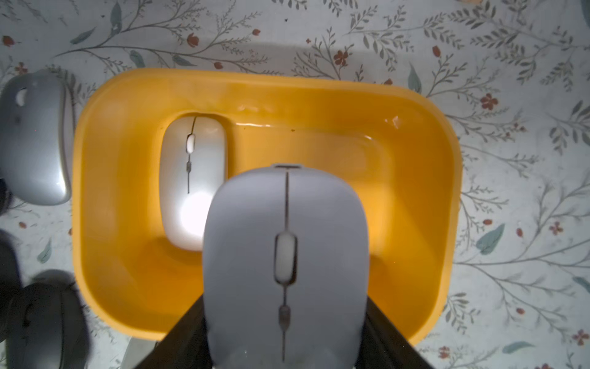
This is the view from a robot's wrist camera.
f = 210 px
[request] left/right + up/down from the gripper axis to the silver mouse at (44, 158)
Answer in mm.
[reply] left: 210 millimetres / up: 24 millimetres
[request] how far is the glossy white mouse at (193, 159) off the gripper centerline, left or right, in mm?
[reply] left: 78 millimetres
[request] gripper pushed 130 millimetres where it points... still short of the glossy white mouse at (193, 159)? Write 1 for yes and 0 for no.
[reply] 0
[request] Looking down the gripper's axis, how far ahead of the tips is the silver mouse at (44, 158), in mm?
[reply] about 103 millimetres
